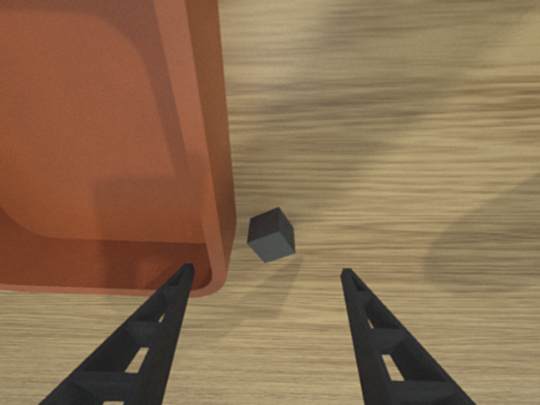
Give the 3D distance separating the tray at (113,147) and the cube at (271,235).
1. 0.02 metres
2. 0.08 metres
3. 0.04 metres
4. 0.15 metres
2
Work out how far the surface at (525,265) is from the camera's viewpoint.
1. 0.02 metres
2. 0.14 metres
3. 0.04 metres
4. 0.07 metres
2
How much distance separates the camera from the surface at (72,268)?
1. 0.12 metres
2. 0.06 metres
3. 0.22 metres
1
Give the 3D distance separating the surface at (525,265) and the surface at (72,268).
1. 0.40 metres
2. 0.26 metres
2
